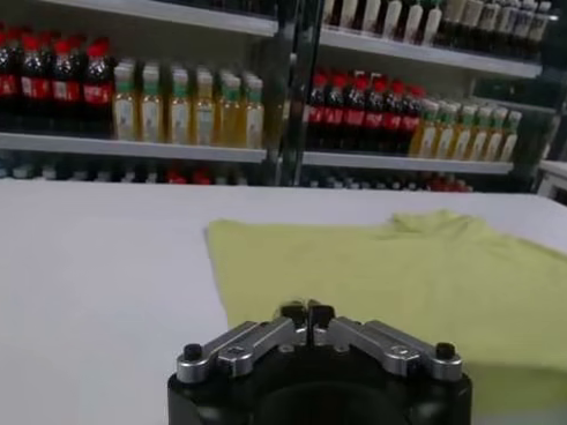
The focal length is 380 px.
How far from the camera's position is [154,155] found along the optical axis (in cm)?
107.1

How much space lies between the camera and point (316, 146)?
1.228 m

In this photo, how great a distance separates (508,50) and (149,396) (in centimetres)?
153.4

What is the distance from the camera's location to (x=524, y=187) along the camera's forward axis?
1429mm

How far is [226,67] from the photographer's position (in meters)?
1.344

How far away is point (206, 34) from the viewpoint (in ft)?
4.210

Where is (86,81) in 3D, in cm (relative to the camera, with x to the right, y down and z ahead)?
(-50.8, -33.6, 97.7)

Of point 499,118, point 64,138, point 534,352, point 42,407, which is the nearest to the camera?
point 42,407

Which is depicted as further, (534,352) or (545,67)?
(545,67)

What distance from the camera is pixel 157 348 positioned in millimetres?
303

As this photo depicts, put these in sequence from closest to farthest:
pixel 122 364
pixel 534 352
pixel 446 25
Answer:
pixel 122 364 → pixel 534 352 → pixel 446 25

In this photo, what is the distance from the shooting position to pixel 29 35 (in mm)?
948

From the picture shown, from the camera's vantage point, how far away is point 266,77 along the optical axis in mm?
1153

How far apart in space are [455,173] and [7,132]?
1.627 meters

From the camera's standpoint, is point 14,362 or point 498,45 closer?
point 14,362

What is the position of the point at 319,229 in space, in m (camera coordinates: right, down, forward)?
(0.051, 0.024, 0.539)

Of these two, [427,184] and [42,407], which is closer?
[42,407]

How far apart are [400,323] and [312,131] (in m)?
0.911

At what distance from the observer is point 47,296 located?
33.9 centimetres

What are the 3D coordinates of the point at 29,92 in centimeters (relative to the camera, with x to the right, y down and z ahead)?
(-63.6, -29.8, 94.8)

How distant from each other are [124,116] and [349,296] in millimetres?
872

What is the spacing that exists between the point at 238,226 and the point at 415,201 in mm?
367

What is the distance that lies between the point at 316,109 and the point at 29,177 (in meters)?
0.857
